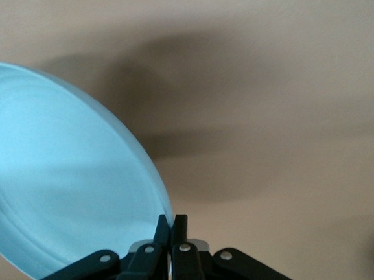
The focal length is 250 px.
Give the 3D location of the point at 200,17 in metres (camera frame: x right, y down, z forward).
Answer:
(0.012, -0.108, 0.219)

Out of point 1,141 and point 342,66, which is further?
point 342,66

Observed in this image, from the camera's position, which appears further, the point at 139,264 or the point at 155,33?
the point at 155,33

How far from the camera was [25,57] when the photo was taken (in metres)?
0.250

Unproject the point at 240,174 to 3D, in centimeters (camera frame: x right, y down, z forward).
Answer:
(6.3, 4.0, 29.5)

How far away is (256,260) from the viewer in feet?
0.348

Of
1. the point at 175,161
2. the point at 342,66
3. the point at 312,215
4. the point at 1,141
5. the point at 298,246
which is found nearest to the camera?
the point at 1,141

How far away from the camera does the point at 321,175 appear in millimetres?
286

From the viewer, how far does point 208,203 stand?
32.0cm

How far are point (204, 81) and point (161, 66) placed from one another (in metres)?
0.044

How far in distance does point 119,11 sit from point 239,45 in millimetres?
112

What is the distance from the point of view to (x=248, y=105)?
0.255 meters

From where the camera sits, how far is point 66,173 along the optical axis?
192mm

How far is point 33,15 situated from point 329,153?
33.0 centimetres

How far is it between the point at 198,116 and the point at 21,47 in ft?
0.621

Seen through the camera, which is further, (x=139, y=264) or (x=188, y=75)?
(x=188, y=75)

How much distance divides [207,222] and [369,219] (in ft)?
0.671

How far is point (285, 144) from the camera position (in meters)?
0.272

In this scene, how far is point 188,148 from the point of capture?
0.932ft

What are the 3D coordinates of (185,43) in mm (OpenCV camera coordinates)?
(-1, -90, 230)

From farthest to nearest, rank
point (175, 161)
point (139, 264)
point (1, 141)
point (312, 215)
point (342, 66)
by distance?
1. point (312, 215)
2. point (175, 161)
3. point (342, 66)
4. point (1, 141)
5. point (139, 264)

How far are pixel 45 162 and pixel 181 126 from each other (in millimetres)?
133

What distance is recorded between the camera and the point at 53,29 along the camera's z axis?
234 millimetres
